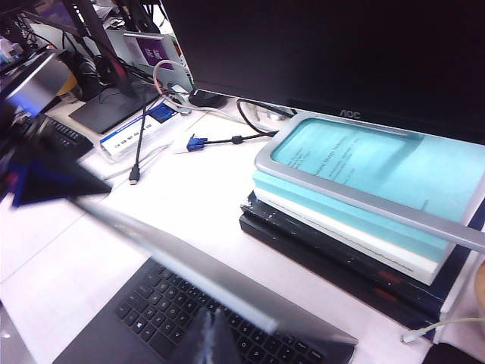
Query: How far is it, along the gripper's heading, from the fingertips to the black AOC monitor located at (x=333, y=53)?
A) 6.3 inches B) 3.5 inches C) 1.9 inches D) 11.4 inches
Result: D
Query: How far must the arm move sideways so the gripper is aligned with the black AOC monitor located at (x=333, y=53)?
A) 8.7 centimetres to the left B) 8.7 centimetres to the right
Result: B
